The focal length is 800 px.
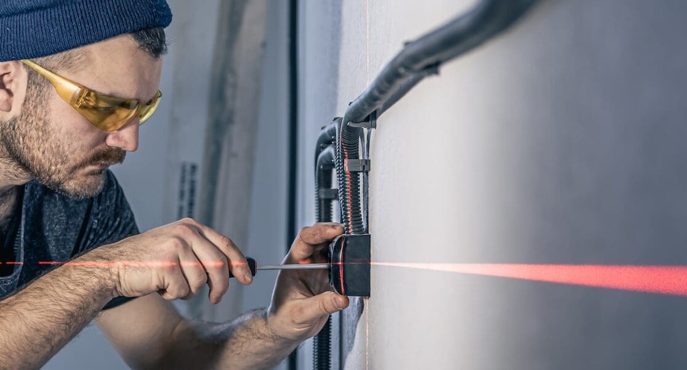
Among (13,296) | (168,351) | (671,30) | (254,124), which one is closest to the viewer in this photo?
(671,30)

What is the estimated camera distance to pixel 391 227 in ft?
3.06

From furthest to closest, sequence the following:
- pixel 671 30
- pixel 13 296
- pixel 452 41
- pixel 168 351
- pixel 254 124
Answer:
pixel 254 124 → pixel 168 351 → pixel 13 296 → pixel 452 41 → pixel 671 30

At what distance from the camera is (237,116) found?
2.22 m

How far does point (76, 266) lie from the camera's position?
1.09 metres

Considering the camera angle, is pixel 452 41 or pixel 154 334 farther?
pixel 154 334

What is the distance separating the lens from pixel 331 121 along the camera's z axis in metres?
1.50

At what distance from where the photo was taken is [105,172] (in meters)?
1.38

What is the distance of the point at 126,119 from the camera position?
1.19m

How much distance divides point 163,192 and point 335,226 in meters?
1.24

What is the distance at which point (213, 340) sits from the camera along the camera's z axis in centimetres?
139

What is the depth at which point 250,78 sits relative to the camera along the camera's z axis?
2.23 m

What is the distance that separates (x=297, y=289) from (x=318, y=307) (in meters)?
0.06

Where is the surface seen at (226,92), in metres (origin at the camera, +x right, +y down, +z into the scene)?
(-0.33, -0.26, 2.22)

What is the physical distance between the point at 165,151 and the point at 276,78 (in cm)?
37

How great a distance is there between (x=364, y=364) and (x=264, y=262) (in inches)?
44.2

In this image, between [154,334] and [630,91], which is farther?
[154,334]

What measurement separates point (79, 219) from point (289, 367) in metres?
0.90

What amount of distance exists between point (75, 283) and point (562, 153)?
0.81 m

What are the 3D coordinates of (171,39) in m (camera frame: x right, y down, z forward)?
(-0.48, -0.40, 2.21)

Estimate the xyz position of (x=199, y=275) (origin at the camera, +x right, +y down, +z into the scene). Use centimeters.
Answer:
(-19, 12, 105)

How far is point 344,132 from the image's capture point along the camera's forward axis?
3.44ft

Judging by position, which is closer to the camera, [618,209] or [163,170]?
[618,209]
